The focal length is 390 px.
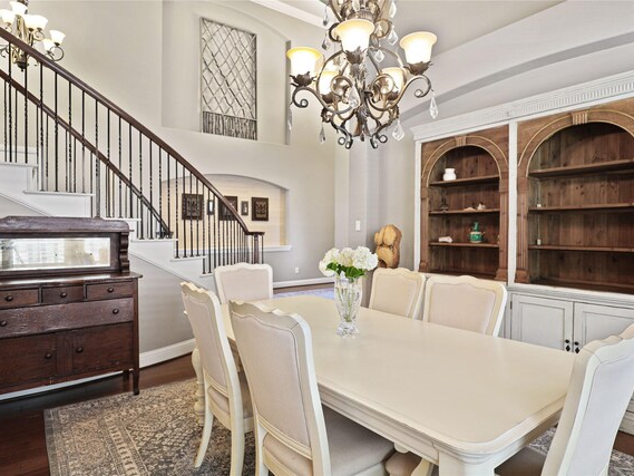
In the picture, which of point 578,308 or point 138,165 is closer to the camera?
point 578,308

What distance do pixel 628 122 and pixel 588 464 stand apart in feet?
7.81

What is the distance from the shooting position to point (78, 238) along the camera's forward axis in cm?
311

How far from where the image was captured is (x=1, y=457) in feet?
7.16

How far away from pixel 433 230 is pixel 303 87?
7.17 feet

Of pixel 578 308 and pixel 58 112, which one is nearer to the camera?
pixel 578 308

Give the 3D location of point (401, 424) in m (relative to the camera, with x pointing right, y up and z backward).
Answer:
(0.25, -0.54, -1.12)

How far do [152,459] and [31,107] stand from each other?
5204 millimetres

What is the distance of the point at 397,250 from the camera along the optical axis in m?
4.09

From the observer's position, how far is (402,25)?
4192 mm

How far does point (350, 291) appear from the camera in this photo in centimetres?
204

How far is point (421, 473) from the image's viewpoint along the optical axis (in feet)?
4.06

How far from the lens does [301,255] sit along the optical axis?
820cm

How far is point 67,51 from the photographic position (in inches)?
215

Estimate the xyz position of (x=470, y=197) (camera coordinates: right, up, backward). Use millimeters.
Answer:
(1573, 410, -3956)

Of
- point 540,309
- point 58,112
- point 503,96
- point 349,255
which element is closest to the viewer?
point 349,255

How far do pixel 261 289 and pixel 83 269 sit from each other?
1462mm

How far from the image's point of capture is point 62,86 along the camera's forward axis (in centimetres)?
538

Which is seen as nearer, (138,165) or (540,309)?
(540,309)

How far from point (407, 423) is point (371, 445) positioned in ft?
1.47

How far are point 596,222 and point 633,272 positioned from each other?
448mm

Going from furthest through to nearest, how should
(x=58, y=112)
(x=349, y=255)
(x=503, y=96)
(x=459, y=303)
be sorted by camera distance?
(x=58, y=112)
(x=503, y=96)
(x=459, y=303)
(x=349, y=255)

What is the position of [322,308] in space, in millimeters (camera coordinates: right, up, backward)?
(39, -494, -2711)
